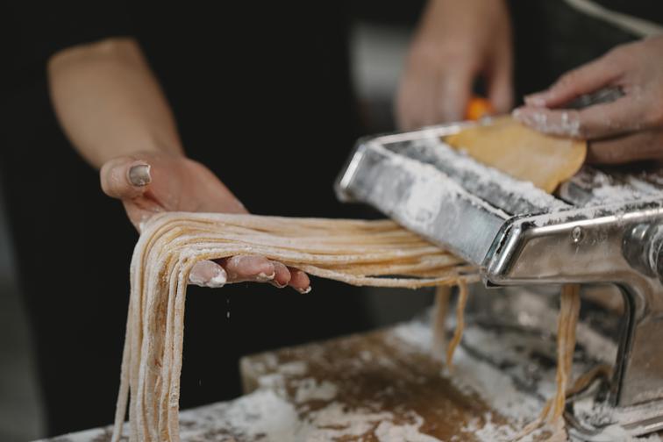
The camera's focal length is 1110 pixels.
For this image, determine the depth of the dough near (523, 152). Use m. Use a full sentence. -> Along the camera's viewing axis, the dough near (523, 152) is 1.016 m out.
